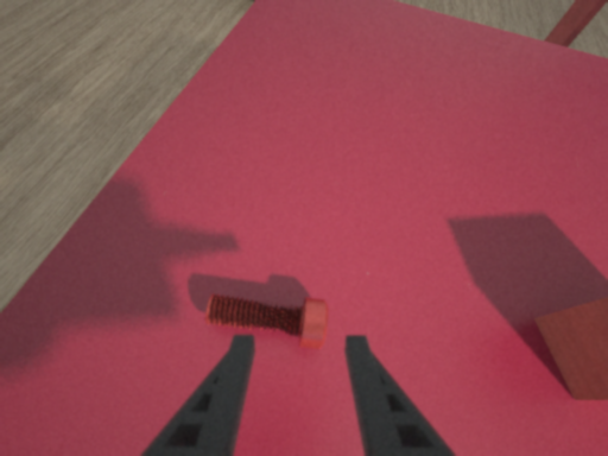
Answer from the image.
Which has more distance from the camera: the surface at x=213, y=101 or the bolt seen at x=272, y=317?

Looks like the surface at x=213, y=101.

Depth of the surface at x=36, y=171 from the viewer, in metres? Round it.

1.07 m from the camera.

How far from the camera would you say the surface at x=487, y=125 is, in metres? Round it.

Roughly 0.27 m from the viewpoint.

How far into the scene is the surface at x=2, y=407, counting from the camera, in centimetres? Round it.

Approximately 13 cm.

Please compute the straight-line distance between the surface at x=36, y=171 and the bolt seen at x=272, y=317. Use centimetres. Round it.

roughly 135 cm

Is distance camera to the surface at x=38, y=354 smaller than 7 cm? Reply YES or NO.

NO

